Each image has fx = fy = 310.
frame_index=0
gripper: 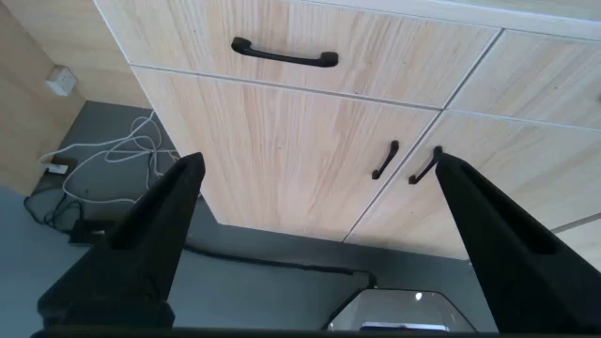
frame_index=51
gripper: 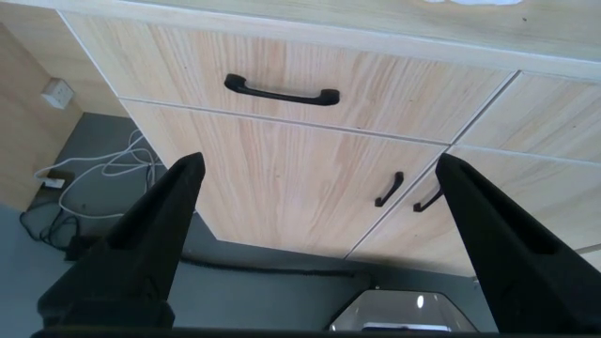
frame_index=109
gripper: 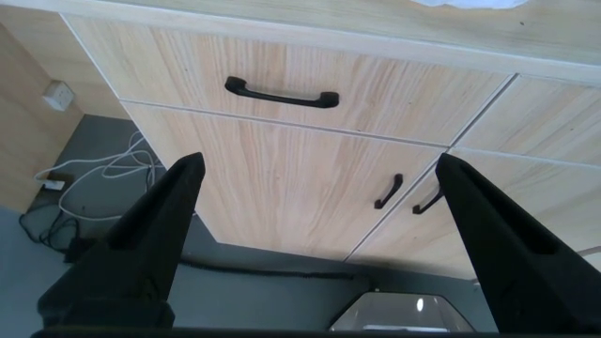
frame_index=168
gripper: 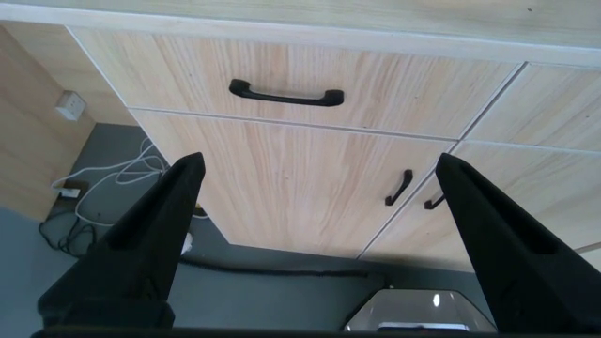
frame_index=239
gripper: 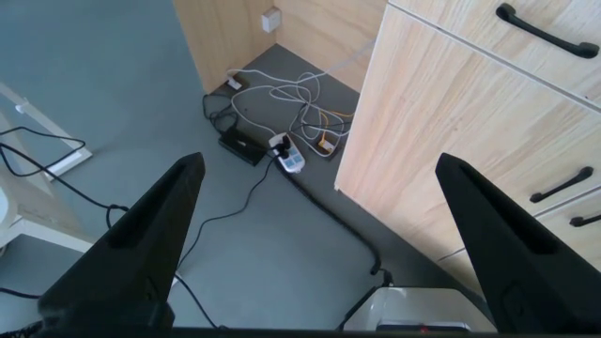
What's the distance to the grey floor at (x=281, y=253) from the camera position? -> 41.0 inches.
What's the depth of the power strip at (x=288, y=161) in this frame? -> 45.7 inches.
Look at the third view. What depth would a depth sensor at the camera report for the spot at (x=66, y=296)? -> 2.6 inches.
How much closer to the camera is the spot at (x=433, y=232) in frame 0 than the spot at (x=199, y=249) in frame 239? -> 5.9 inches.
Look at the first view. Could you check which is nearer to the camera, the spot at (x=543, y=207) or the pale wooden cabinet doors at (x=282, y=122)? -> The pale wooden cabinet doors at (x=282, y=122).
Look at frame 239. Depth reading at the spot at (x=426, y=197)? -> 32.1 inches.
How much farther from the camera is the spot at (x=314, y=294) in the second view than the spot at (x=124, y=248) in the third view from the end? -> 36.7 inches.
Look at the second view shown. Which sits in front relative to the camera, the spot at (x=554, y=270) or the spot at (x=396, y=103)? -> The spot at (x=554, y=270).
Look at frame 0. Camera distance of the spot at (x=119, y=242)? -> 3.3 inches.
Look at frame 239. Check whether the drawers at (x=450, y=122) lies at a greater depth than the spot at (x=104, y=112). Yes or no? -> No.
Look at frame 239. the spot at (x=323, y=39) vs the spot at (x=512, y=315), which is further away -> The spot at (x=323, y=39).
